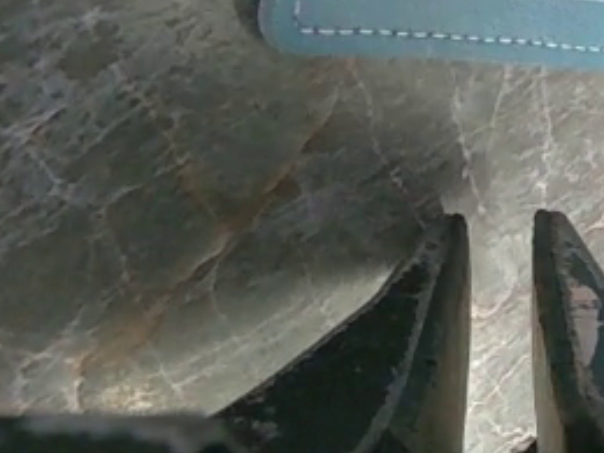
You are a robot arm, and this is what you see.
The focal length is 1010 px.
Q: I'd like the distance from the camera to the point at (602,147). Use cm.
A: 16.3 cm
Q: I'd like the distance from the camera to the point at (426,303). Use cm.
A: 10.7 cm
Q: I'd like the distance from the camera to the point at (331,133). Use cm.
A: 13.1 cm
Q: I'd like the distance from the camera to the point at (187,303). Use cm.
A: 13.3 cm
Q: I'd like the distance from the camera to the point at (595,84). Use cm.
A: 15.4 cm
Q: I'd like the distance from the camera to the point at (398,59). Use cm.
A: 13.1 cm
